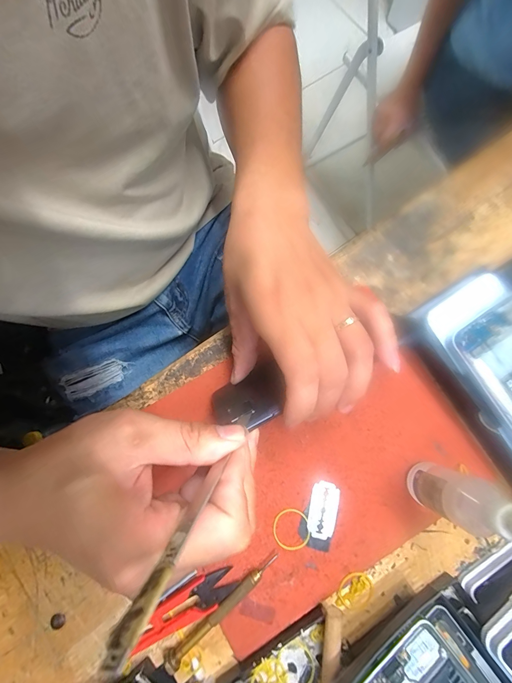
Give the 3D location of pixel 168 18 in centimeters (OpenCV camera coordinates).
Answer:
(-6.0, -22.4, 21.6)

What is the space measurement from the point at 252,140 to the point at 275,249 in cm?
10.9

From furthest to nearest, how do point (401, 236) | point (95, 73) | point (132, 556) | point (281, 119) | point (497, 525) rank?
point (401, 236)
point (281, 119)
point (95, 73)
point (497, 525)
point (132, 556)

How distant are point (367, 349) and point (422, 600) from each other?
181 millimetres

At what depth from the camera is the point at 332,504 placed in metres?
0.253

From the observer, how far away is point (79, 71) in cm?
19.3

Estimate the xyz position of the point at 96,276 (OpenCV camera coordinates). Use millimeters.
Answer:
(-164, -66, 320)

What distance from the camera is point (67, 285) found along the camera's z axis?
1.000 ft

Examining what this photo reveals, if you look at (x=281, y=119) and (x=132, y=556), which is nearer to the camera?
(x=132, y=556)

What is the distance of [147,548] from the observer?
4.79 inches

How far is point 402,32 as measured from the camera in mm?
1085

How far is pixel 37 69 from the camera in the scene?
0.180 metres

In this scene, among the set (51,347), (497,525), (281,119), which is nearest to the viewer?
(497,525)

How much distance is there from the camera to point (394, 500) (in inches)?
9.99

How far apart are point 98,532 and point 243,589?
16.4 centimetres

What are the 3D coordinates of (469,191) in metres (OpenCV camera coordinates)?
(0.212, -0.149, 0.310)

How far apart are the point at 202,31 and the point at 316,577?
427 mm

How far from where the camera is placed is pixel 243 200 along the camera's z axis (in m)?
0.223

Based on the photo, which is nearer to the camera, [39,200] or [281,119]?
[39,200]

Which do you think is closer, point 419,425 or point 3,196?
point 3,196

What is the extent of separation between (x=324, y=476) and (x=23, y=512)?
20.3 cm

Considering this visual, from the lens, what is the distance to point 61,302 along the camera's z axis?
309 mm

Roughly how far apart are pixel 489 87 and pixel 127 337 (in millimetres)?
701
